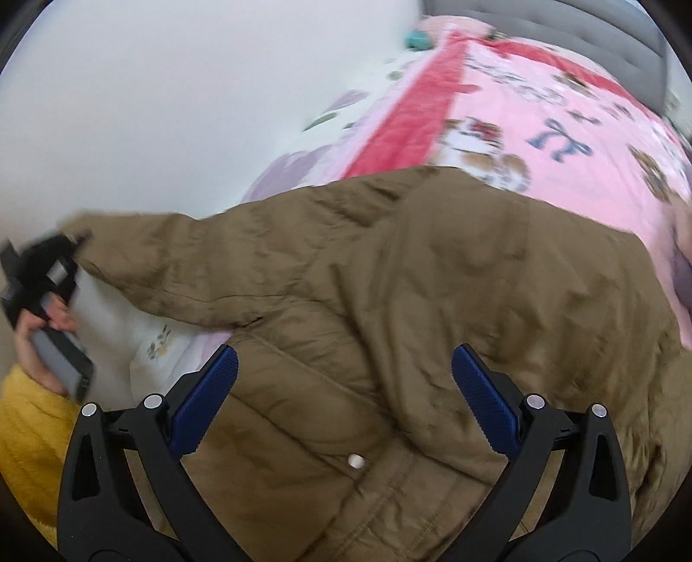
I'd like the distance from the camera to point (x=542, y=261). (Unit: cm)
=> Around 15.6 centimetres.
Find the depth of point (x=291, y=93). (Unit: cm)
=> It's about 57.6 centimetres away.
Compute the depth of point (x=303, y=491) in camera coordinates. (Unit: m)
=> Roughly 0.167 metres.
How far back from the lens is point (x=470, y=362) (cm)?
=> It's about 9.0 centimetres away.
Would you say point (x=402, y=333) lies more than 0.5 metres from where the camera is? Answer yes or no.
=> No
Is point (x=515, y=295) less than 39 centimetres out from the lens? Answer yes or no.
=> Yes
